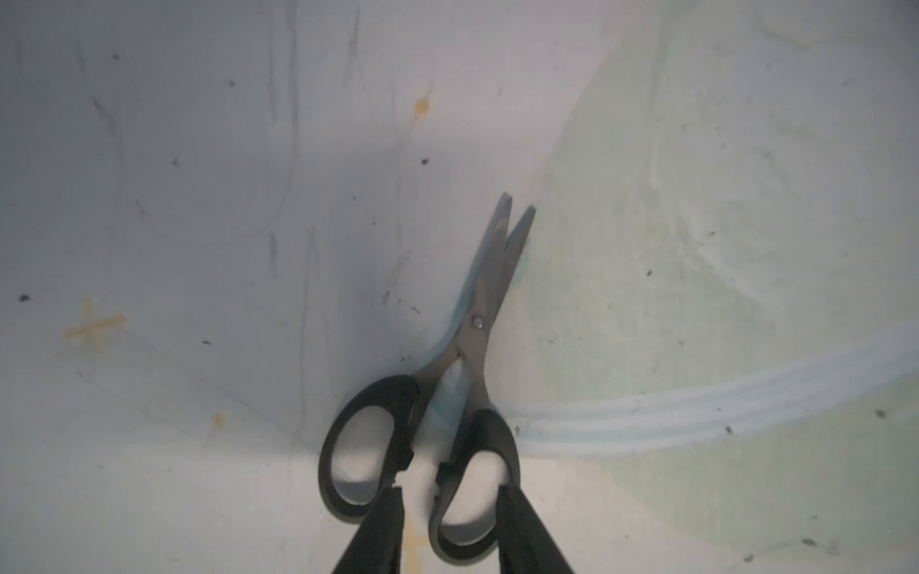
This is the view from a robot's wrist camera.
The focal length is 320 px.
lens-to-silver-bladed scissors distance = 11.2 centimetres
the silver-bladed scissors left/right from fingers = 1.7 centimetres left
